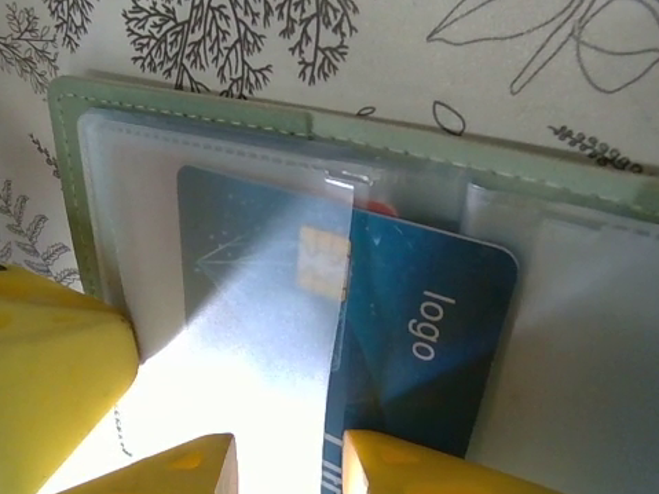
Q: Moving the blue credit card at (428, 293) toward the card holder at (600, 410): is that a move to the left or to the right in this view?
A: right
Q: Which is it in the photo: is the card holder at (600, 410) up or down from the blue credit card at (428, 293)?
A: down
